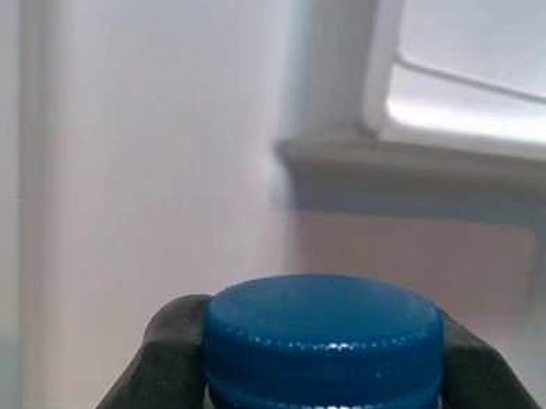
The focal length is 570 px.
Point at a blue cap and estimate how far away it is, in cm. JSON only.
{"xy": [319, 359], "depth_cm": 6.1}
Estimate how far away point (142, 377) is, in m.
0.071
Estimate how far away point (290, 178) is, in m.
0.329
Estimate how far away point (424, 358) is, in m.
0.066
